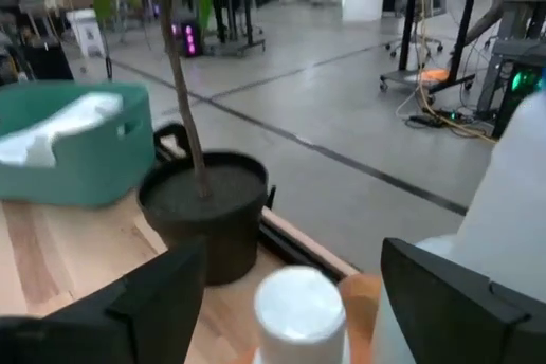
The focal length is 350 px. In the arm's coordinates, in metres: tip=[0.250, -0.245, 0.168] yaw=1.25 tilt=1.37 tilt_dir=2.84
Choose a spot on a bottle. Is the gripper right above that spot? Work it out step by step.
Bottle: pixel (527, 241)
Going straight down, the gripper lands: below the picture
Error right in the picture ≈ 0.062 m
Error up in the picture ≈ -0.010 m (as if seen from straight overhead; perspective puts the point's pixel above the landing spot)
Picture right, in the arm's axes = (cos(yaw), sin(yaw)) = (cos(1.25), sin(1.25)) = (0.315, 0.949)
Picture up, in the arm's axes = (-sin(yaw), cos(yaw)) = (-0.949, 0.315)
Move = error right * picture right + error up * picture up = 0.062 * (0.315, 0.949) + (-0.010) * (-0.949, 0.315) = (0.029, 0.056) m
Target = tip + move = (0.250, -0.245) + (0.029, 0.056) = (0.279, -0.189) m
Length of the move = sqrt(0.029^2 + 0.056^2) = 0.063 m
Lined up (within 0.02 m)? 0.063 >= 0.02, so no
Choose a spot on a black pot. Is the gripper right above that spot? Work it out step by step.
Black pot: pixel (228, 229)
Going straight down, the gripper lands: below the picture
Error right in the picture ≈ -0.047 m
Error up in the picture ≈ 0.145 m
Picture right, in the arm's axes = (cos(yaw), sin(yaw)) = (cos(1.25), sin(1.25)) = (0.315, 0.949)
Picture up, in the arm's axes = (-sin(yaw), cos(yaw)) = (-0.949, 0.315)
Move = error right * picture right + error up * picture up = -0.047 * (0.315, 0.949) + 0.145 * (-0.949, 0.315) = (-0.152, 0.001) m
Target = tip + move = (0.250, -0.245) + (-0.152, 0.001) = (0.098, -0.244) m
Length of the move = sqrt((-0.152)^2 + 0.001^2) = 0.152 m
Lined up (within 0.02 m)? 0.152 >= 0.02, so no
